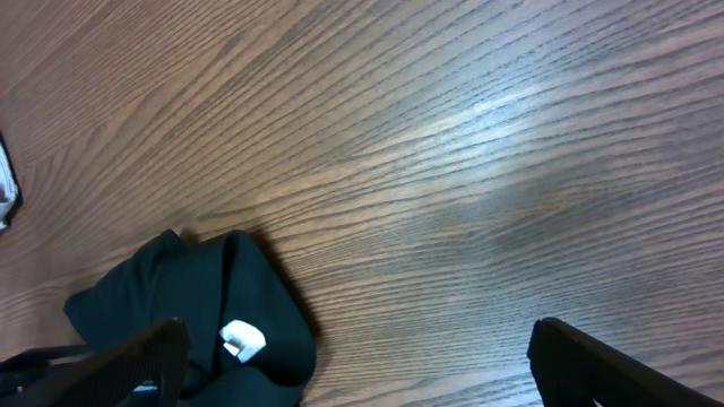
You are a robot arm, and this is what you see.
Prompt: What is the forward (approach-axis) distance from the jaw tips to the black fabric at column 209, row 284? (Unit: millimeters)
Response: 151 mm

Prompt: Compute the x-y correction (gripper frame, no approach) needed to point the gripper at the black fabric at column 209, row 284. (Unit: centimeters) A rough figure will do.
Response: left 11 cm, down 10 cm

